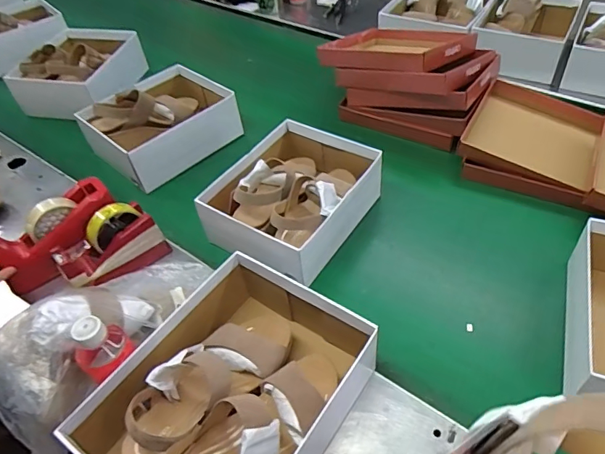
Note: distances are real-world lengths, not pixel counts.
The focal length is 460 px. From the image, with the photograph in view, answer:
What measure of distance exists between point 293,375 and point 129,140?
69.9cm

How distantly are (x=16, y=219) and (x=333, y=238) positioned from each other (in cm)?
64.2

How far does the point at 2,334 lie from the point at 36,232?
246 mm

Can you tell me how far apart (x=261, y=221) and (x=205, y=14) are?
46.96 inches

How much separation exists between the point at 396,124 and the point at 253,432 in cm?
71.7

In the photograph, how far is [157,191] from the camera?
38.31 inches

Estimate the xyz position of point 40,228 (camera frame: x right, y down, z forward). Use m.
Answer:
(-0.422, 0.002, 0.775)

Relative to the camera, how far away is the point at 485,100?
934 mm

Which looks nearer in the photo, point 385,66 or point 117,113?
point 385,66

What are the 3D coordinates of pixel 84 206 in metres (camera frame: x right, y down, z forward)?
(-0.356, -0.033, 0.781)

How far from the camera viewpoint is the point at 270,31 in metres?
1.550

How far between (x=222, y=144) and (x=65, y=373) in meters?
0.610

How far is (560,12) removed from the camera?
1.206 m

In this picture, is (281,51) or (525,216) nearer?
(525,216)

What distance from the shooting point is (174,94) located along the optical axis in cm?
111.9

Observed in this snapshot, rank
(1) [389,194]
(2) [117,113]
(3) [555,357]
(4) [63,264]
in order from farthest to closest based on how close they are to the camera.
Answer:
(2) [117,113]
(1) [389,194]
(4) [63,264]
(3) [555,357]

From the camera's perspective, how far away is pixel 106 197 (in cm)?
81.4

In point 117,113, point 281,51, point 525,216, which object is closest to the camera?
point 525,216

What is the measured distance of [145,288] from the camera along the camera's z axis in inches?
28.15

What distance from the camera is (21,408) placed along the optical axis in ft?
1.714

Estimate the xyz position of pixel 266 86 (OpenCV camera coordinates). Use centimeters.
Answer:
(-11.9, -47.8, 157.3)

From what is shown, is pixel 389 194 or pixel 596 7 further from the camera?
pixel 596 7

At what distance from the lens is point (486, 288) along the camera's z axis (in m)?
0.730
